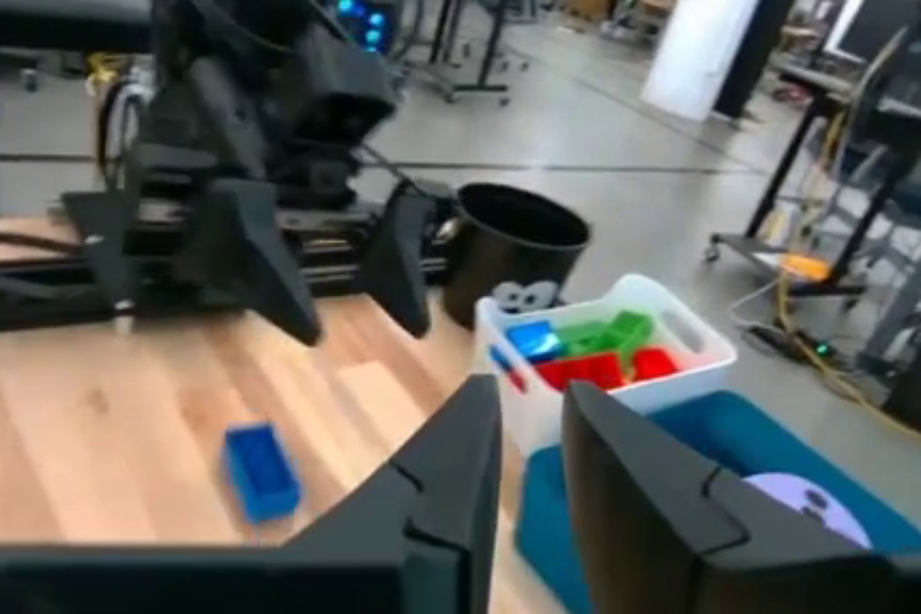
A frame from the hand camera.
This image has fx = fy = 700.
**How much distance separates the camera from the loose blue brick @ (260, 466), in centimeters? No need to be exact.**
46

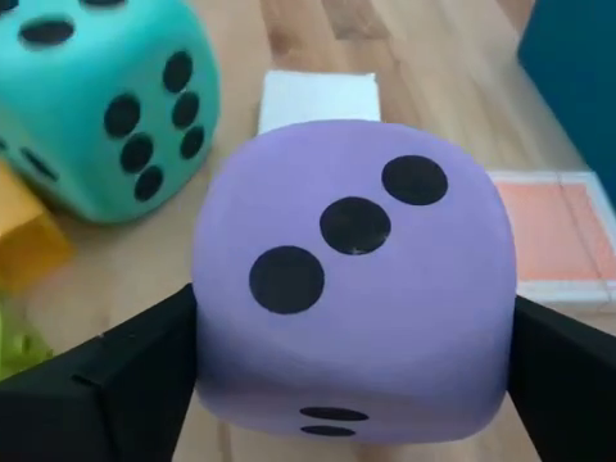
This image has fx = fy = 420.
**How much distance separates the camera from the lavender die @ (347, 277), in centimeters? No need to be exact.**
9

